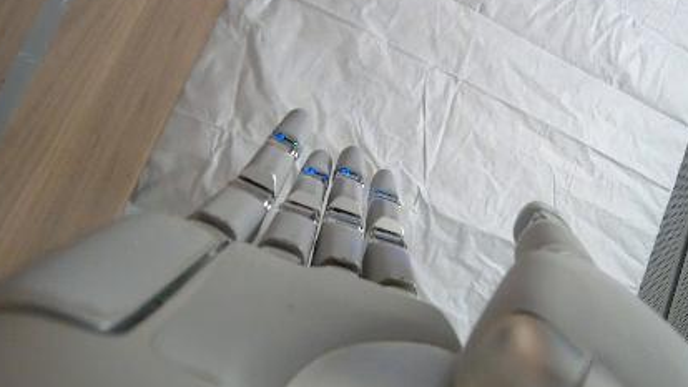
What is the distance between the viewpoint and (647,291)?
124.3 cm

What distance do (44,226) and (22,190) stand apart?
60mm

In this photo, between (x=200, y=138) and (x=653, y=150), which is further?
(x=653, y=150)

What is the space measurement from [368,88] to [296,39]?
120 millimetres

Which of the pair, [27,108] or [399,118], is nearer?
[27,108]

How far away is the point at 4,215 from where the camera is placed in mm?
316

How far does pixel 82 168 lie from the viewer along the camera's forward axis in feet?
1.266

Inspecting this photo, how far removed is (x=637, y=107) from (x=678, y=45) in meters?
0.149

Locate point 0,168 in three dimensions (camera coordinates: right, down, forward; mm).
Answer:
(-232, -17, 291)

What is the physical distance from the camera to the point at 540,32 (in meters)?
0.582

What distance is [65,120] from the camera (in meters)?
0.330

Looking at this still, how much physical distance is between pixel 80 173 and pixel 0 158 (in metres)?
0.102

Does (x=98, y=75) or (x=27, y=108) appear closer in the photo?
(x=27, y=108)

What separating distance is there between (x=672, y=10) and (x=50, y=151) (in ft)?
3.098

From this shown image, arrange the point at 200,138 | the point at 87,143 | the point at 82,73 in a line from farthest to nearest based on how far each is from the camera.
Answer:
1. the point at 200,138
2. the point at 87,143
3. the point at 82,73

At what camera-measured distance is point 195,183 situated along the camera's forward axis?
0.524m

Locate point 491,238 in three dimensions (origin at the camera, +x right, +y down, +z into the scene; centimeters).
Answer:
(24.4, 6.9, 58.1)

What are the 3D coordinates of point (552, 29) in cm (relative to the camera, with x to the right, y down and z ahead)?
(36.4, -26.5, 58.4)

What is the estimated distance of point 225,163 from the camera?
0.521 meters

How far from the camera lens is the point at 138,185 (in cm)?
53.4

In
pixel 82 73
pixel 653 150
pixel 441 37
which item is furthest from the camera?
pixel 653 150

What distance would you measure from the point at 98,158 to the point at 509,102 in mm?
555

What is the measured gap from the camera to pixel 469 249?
577 millimetres
